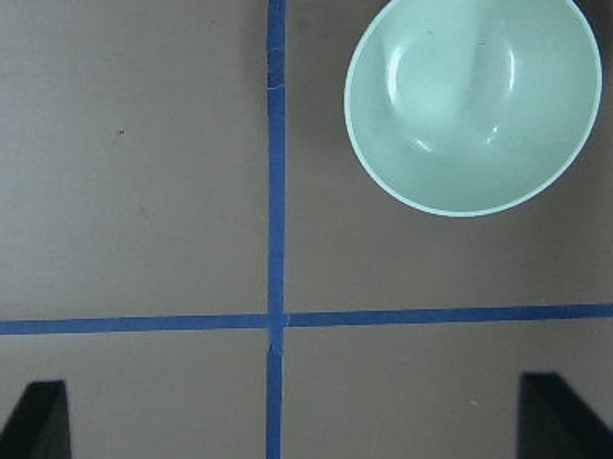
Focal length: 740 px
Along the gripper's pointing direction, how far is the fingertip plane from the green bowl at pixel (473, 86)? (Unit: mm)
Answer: 286
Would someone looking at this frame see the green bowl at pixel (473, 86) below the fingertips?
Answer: no
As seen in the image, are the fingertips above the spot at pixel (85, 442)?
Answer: yes
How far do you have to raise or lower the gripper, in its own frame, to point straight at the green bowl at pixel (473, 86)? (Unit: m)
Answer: up by 0.050
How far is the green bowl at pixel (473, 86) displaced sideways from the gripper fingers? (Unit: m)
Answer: right by 0.129
